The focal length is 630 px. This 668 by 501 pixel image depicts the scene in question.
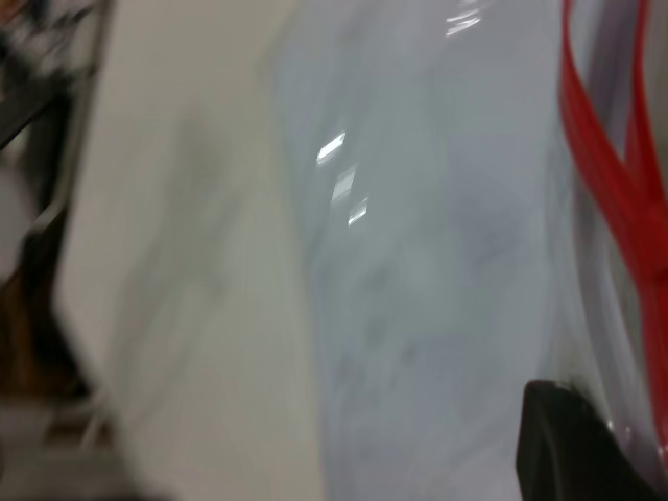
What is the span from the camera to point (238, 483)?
1.164 feet

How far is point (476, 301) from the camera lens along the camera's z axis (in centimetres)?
22.5

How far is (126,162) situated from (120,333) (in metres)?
0.15

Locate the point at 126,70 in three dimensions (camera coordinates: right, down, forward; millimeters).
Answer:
(-183, -169, 582)

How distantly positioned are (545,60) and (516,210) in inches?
1.97

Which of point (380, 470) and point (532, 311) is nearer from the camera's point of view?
point (532, 311)

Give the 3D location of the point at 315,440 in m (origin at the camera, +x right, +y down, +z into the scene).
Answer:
(-0.006, 0.087, 0.298)

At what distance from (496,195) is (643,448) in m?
0.12

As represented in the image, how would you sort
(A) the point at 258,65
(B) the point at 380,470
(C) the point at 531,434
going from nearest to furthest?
(C) the point at 531,434 → (B) the point at 380,470 → (A) the point at 258,65

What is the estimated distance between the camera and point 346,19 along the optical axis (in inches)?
11.95

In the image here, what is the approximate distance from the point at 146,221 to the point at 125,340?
10.2 cm

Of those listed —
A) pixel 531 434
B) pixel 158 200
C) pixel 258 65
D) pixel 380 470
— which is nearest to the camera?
pixel 531 434

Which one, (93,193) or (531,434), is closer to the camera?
(531,434)

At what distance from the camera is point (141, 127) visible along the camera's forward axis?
53.8 centimetres

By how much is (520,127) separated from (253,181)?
7.38 inches

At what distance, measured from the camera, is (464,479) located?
221 millimetres

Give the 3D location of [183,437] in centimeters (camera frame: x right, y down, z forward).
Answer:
(-9.5, 12.0, 42.0)

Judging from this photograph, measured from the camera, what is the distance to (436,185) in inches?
9.76

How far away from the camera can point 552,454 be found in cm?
9.8

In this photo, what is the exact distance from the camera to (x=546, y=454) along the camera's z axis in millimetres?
100

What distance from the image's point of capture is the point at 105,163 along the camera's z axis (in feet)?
2.03

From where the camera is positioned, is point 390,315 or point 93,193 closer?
point 390,315

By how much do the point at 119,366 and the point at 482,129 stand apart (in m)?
0.41
